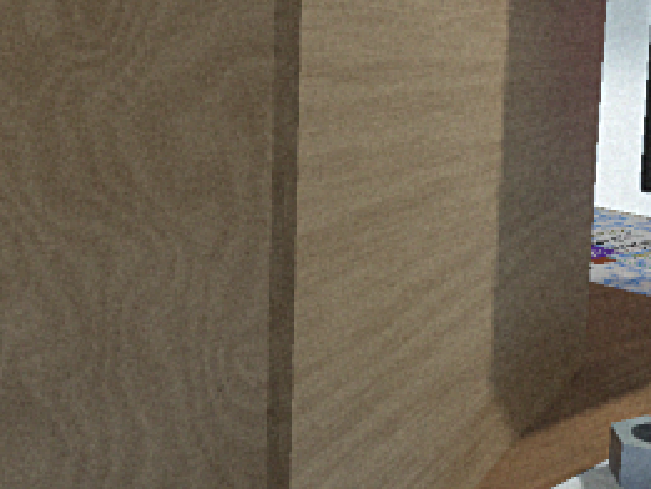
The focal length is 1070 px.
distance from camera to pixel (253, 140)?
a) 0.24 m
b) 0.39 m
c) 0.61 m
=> a
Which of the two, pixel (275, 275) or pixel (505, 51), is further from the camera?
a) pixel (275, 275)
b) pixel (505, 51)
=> b
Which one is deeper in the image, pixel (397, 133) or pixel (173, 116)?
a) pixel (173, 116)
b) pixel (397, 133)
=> b
